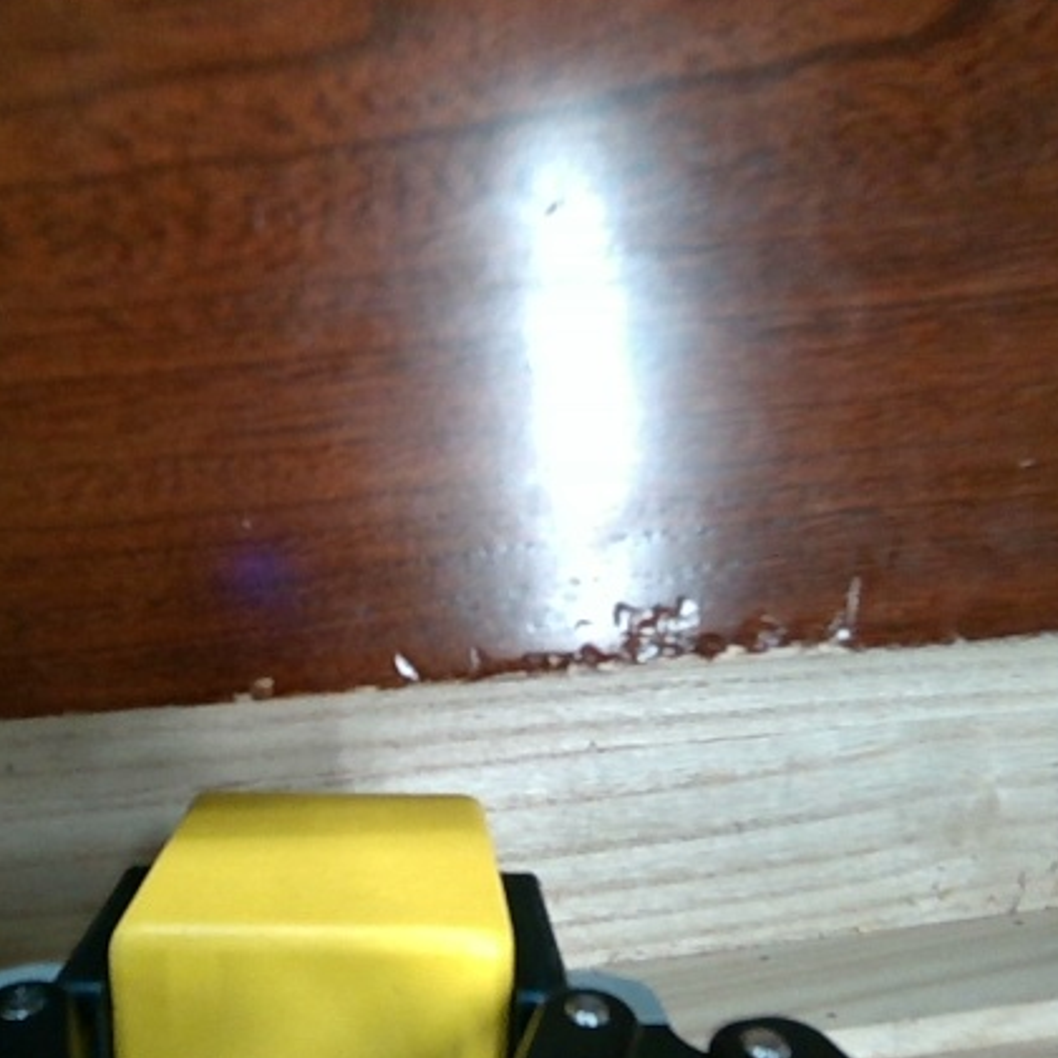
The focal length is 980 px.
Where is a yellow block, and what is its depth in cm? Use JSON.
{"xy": [313, 945], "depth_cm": 11.7}
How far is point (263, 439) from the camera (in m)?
0.14
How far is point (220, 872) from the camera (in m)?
0.13
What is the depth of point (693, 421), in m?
0.15
